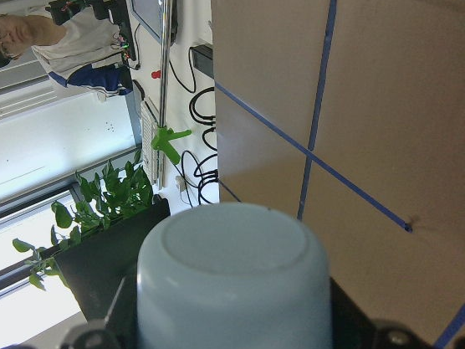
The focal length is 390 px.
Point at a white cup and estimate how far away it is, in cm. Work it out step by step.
Location: (233, 274)
Edges: (138, 278), (329, 278)
Apparent size = 329 - 138 = 191 px
True size ≈ 5.6 cm
Distance = focal length × true size / apparent size = 390 × 5.6 / 191 = 11.4 cm
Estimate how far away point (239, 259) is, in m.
0.11
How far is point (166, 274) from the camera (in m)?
0.11
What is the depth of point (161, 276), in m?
0.11
